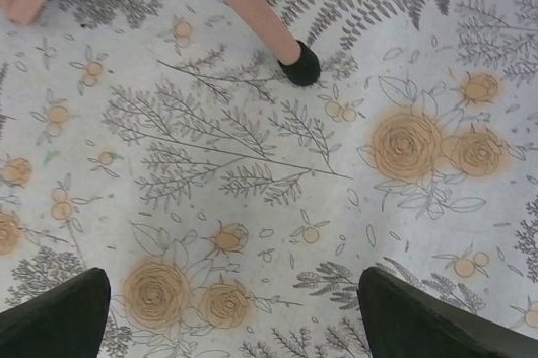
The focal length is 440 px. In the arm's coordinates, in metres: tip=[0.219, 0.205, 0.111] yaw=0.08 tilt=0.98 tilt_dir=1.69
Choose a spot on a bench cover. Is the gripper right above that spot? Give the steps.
Bench cover: at (257, 179)
Going straight down, the gripper lands at: (249, 273)
Offset right in the image ≈ 0.005 m
Offset up in the image ≈ 0.056 m
Image right, in the arm's axes = (cos(yaw), sin(yaw)) = (cos(0.08), sin(0.08)) = (0.997, 0.080)
Image up, in the arm's axes = (-sin(yaw), cos(yaw)) = (-0.080, 0.997)
Move = offset right × image right + offset up × image up = 0.005 × (0.997, 0.080) + 0.056 × (-0.080, 0.997) = (0.001, 0.056) m
Goal = tip + move = (0.219, 0.205) + (0.001, 0.056) = (0.220, 0.261) m
Length of the move = √(0.001² + 0.056²) = 0.056 m
Lined up (within 0.02 m)? 0.056 ≥ 0.02, so no
